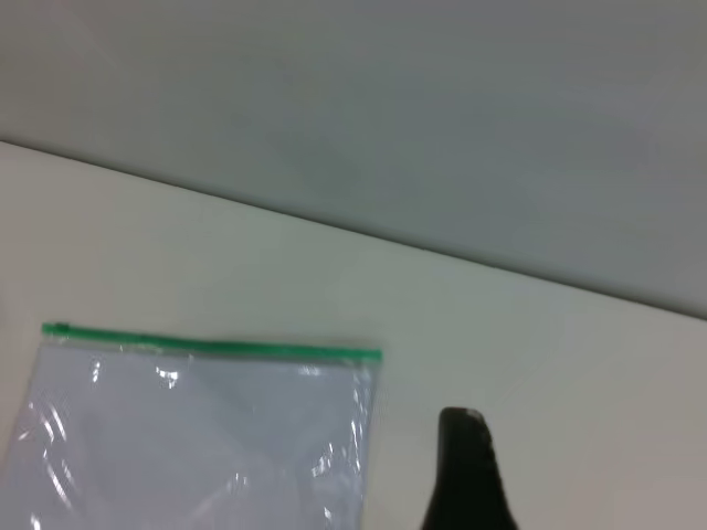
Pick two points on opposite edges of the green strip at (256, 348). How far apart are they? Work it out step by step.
True size ≈ 32.8 cm
Edge pixels: (42, 330), (381, 359)
Size in pixels = √((381 - 42)² + (359 - 330)²) = 340 px
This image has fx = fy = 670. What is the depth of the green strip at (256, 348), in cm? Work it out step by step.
Distance = focal length · true size / size in pixels = 670 · 32.8 / 340 = 64.6 cm
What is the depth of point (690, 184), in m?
0.471
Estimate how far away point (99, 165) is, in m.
0.747
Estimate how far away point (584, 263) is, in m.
0.637
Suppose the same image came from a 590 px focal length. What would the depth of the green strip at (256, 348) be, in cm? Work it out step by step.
Distance = focal length · true size / size in pixels = 590 · 32.8 / 340 = 56.9 cm
